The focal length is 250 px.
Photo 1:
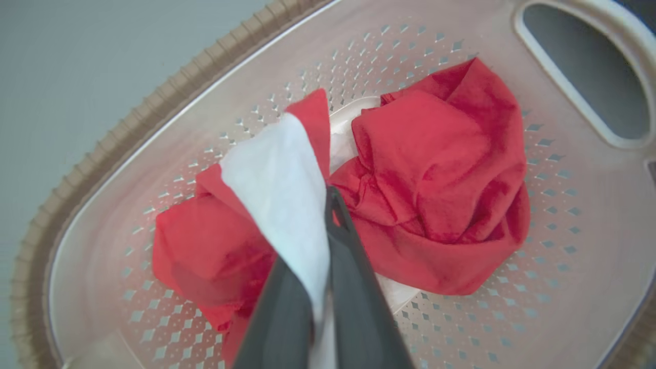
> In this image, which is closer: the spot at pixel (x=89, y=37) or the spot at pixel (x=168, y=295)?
spot at pixel (x=168, y=295)
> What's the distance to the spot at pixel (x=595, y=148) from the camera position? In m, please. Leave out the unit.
0.138
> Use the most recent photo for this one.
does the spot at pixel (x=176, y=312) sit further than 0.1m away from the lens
yes
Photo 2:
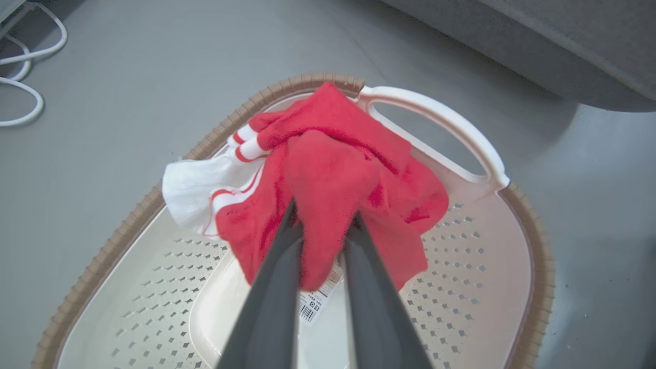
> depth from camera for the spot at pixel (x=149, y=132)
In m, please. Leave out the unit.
0.332
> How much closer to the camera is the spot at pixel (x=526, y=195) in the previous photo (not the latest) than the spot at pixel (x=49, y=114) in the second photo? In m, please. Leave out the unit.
0.157
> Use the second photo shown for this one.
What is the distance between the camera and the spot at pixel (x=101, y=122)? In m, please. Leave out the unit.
0.333
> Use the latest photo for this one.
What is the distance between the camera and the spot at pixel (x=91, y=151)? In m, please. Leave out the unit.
0.321
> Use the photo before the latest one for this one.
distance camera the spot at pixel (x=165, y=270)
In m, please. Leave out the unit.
0.165
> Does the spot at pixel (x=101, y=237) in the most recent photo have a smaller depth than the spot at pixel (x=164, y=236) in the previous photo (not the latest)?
no
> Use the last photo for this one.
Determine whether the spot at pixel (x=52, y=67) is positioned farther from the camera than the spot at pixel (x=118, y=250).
yes
